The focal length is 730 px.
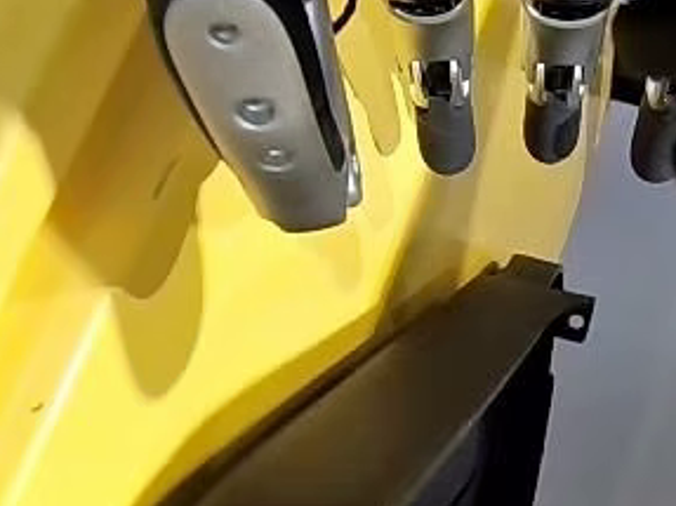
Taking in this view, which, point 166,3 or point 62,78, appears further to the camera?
point 62,78

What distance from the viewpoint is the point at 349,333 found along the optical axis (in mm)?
228

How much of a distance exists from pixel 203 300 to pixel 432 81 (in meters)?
0.07

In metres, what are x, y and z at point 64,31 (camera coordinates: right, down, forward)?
(-0.045, -0.037, 0.143)

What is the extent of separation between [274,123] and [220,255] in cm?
6.7

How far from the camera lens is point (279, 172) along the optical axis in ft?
0.41

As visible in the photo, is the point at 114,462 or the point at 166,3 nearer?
the point at 166,3

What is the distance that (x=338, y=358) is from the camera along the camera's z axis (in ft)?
0.74

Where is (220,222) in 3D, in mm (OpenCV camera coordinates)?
(-25, -6, 176)

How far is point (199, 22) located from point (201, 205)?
0.07 meters

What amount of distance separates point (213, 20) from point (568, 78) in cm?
9.7

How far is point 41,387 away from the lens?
14.8cm

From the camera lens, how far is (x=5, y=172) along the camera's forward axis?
0.454 feet

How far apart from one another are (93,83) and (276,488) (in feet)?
0.31

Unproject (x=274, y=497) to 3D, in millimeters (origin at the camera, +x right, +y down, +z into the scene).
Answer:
(-15, 58, 175)

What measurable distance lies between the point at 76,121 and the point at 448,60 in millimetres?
75

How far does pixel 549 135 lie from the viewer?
0.615 feet

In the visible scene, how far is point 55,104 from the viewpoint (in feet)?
0.47

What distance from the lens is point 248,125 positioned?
0.12 m

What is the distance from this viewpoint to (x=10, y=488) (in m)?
0.15
